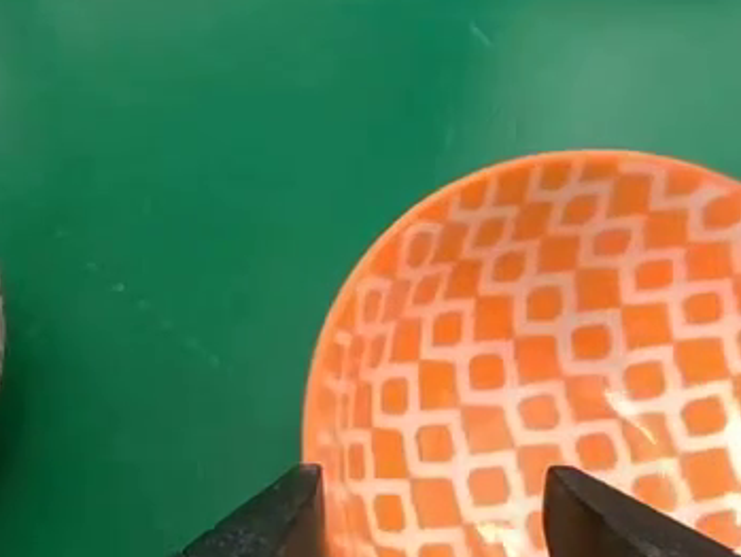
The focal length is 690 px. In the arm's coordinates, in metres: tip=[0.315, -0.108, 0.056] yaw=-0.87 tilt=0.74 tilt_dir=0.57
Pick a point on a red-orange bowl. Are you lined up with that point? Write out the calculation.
Red-orange bowl: pixel (646, 411)
Spot straight below the gripper: (396, 538)
Error right in the picture ≈ 0.063 m
Error up in the picture ≈ 0.032 m
Picture right, in the arm's axes = (cos(yaw), sin(yaw)) = (cos(-0.87), sin(-0.87)) = (0.645, -0.764)
Picture up, in the arm's axes = (-sin(yaw), cos(yaw)) = (0.764, 0.645)
Move = error right × picture right + error up × picture up = 0.063 × (0.645, -0.764) + 0.032 × (0.764, 0.645) = (0.065, -0.027) m
New position = tip + move = (0.315, -0.108) + (0.065, -0.027) = (0.380, -0.135) m
Distance to move = √(0.065² + (-0.027)²) = 0.070 m
Lined up (within 0.02 m)? 0.070 ≥ 0.02, so no
